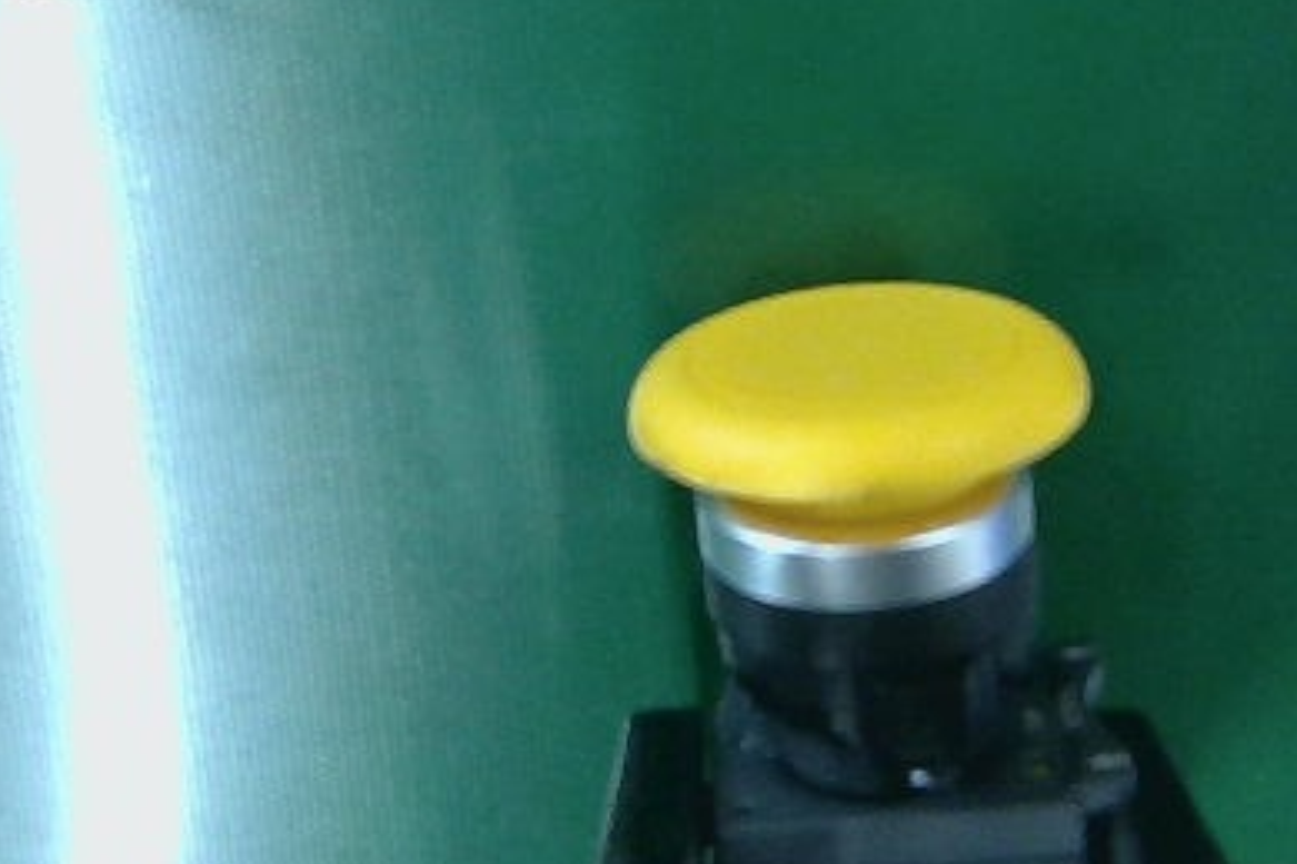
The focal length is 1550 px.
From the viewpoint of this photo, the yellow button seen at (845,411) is 13.9 cm away.
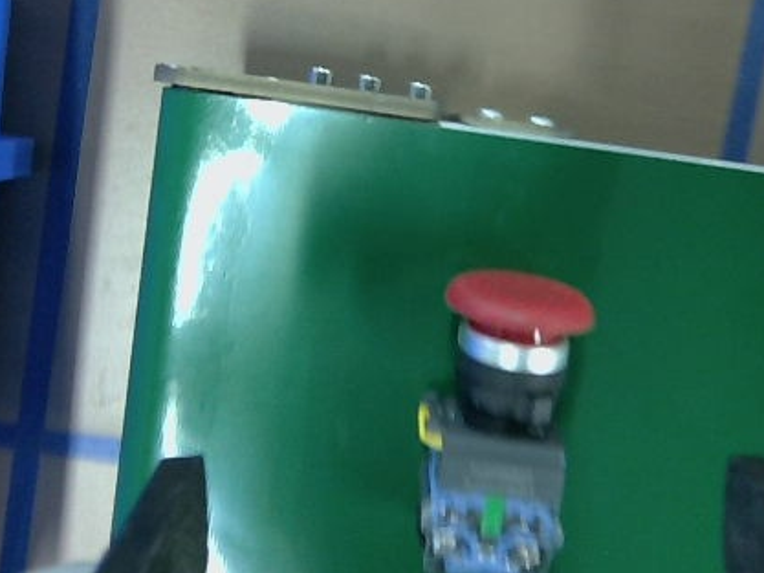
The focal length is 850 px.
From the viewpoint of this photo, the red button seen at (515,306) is 23.2 cm away.
